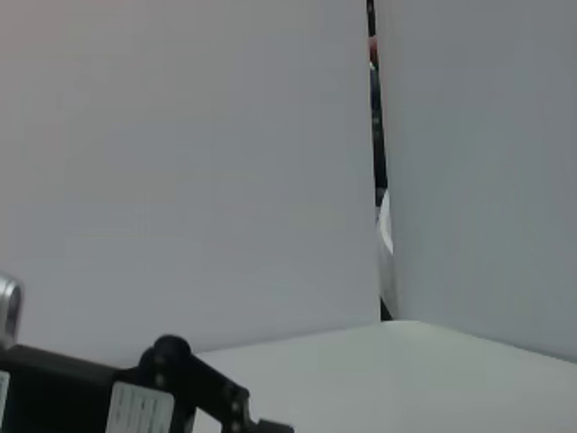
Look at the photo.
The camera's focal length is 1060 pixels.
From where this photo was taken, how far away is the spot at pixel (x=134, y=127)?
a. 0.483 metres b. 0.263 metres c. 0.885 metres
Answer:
c
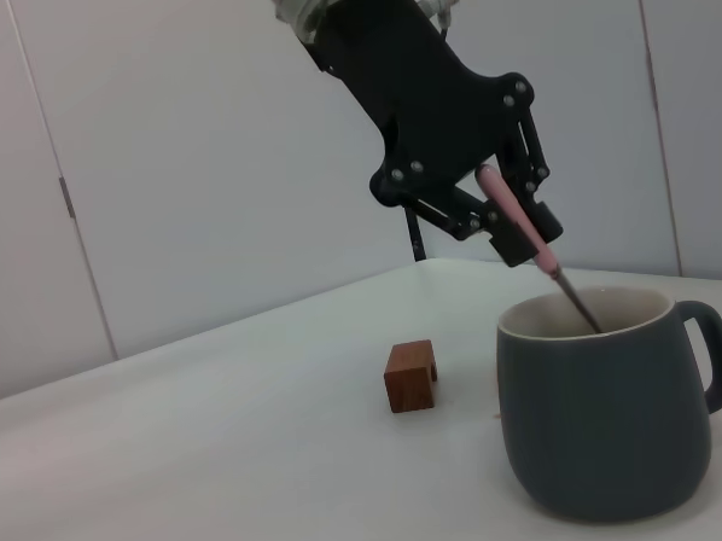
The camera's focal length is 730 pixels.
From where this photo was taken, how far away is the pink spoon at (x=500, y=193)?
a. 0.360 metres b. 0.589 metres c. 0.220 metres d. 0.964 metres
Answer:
a
